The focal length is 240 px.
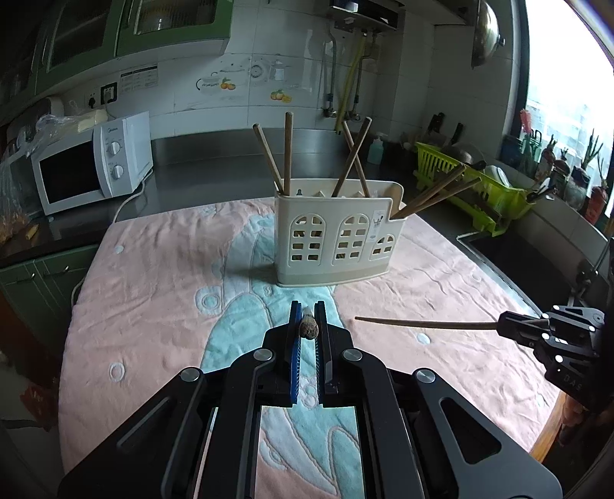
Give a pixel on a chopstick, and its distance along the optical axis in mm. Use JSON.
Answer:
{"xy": [308, 329], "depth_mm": 96}

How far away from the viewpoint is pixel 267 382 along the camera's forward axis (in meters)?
0.070

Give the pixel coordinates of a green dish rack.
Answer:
(472, 192)

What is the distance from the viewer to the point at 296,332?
9.5cm

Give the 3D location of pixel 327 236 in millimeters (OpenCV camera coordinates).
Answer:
(23, -15, 305)

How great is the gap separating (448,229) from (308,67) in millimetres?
903

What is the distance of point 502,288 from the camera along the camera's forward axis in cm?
39.8

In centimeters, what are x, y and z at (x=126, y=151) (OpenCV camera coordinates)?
(-53.3, -28.0, 49.1)

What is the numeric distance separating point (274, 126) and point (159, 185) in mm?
583

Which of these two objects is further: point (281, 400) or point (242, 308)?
point (242, 308)

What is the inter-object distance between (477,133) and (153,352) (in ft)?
4.185

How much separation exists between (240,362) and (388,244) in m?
0.317

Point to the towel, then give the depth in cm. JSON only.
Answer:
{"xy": [154, 276], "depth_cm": 32.1}

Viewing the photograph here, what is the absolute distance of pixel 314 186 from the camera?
1.061 feet

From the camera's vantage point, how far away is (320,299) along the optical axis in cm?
32.9

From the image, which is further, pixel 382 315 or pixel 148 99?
pixel 148 99

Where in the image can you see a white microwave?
(88, 169)

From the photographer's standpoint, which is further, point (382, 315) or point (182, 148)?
point (182, 148)

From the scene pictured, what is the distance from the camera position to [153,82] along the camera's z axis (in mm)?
626

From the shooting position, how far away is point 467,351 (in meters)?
0.263

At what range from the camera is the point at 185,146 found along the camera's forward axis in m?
0.849

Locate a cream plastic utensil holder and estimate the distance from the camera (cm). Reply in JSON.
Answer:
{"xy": [338, 238], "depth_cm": 31.0}
